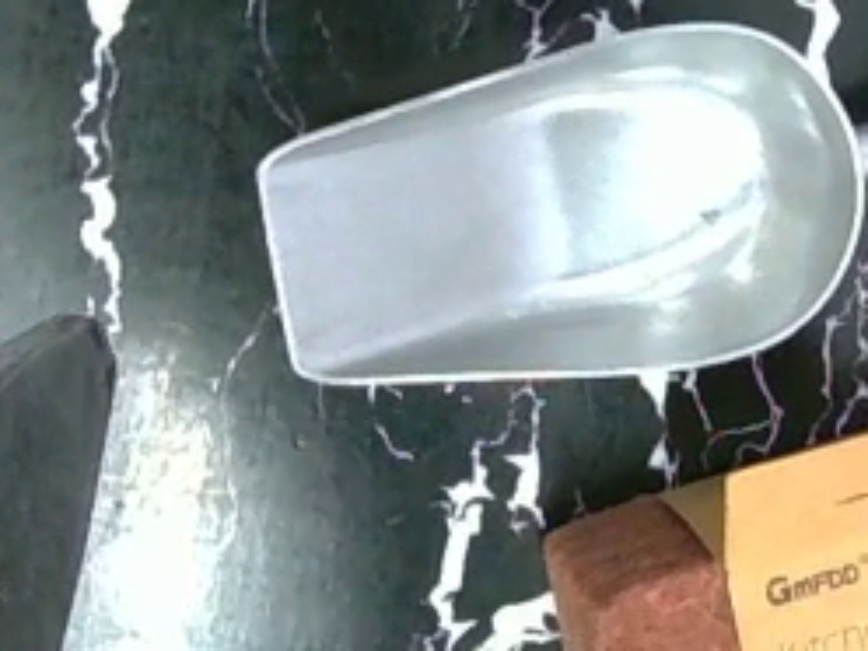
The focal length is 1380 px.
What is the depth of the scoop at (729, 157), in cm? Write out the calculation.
Actual span ≈ 7.8 cm
Opposite edges: (705, 25), (765, 344)
Span in pixels = √((765 − 705)² + (344 − 25)²) = 325 px
Distance from the camera = focal length × actual span / span in pixels = 1380 × 7.8 / 325 = 33.1 cm
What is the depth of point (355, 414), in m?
0.348
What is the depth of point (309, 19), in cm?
33.2
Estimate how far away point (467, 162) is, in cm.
33.7
